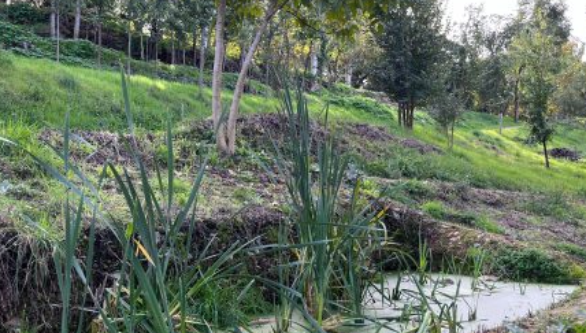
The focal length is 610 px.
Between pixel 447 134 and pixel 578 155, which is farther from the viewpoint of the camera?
pixel 578 155

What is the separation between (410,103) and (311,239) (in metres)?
14.8

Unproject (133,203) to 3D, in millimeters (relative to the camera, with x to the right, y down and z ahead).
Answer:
(-479, 111, 1813)

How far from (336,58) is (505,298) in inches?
1028

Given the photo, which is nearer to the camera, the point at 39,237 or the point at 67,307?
the point at 67,307

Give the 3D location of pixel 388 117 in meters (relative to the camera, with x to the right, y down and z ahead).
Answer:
(3.19, -1.65, 20.73)

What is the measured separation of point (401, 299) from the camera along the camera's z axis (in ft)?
13.7

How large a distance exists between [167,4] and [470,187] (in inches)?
533

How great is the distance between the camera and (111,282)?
11.6 feet

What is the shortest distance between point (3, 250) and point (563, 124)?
28.9 metres

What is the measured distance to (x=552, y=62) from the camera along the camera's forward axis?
21711 millimetres

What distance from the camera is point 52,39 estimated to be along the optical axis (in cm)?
2139

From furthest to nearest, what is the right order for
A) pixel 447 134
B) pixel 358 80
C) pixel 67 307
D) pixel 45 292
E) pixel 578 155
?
pixel 358 80 > pixel 578 155 > pixel 447 134 > pixel 45 292 > pixel 67 307

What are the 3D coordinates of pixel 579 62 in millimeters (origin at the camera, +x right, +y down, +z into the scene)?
(10253, -3707, 22367)

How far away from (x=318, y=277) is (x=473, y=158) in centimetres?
1224

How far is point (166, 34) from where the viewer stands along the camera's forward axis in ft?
82.6

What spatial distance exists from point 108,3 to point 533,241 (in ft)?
71.0

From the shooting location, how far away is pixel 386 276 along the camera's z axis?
482 cm

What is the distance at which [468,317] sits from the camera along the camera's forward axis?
3756mm

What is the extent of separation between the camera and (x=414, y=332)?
288cm

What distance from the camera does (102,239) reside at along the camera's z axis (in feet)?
11.7

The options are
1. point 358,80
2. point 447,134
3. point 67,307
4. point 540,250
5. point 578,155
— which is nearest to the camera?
point 67,307
